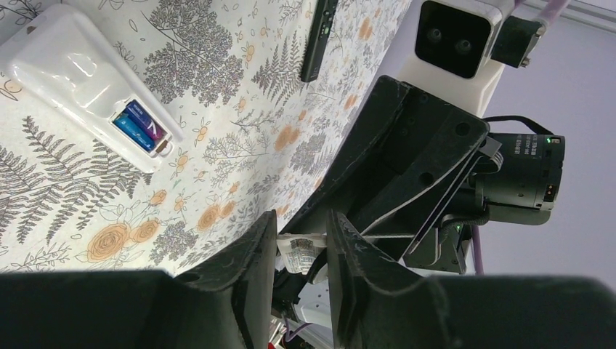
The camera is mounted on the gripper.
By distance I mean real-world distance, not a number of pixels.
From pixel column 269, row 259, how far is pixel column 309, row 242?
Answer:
4.8 cm
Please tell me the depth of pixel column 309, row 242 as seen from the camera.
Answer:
14.6 cm
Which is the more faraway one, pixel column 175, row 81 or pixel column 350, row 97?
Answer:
pixel column 350, row 97
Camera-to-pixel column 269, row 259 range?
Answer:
10.0 cm
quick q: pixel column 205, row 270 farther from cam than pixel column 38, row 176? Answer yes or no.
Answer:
no
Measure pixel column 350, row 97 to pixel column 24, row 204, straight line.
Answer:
62.3 cm
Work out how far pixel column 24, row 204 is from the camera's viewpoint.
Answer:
19.9 cm
